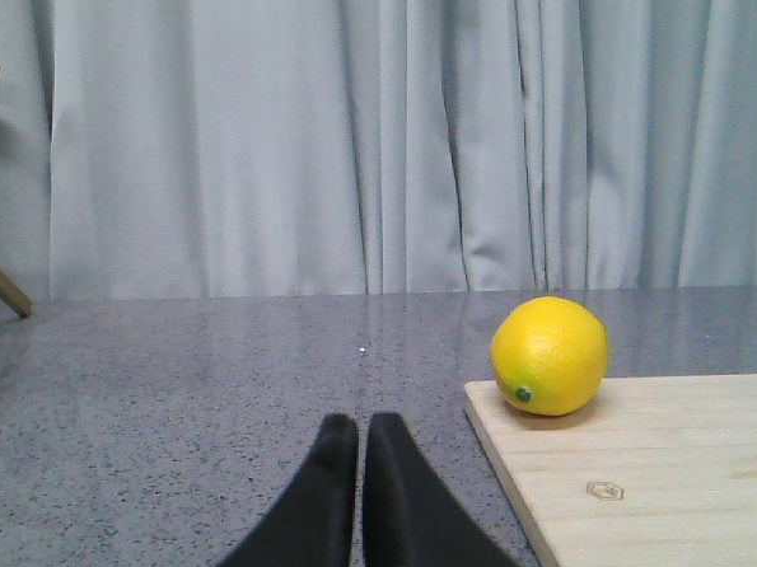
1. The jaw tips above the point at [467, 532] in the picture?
yes
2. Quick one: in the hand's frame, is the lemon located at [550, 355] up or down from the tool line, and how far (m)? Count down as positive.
0.090
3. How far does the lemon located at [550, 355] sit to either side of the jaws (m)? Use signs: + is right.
0.107
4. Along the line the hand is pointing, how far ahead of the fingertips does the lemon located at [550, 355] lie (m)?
0.214
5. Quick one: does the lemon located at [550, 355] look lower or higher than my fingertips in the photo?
higher
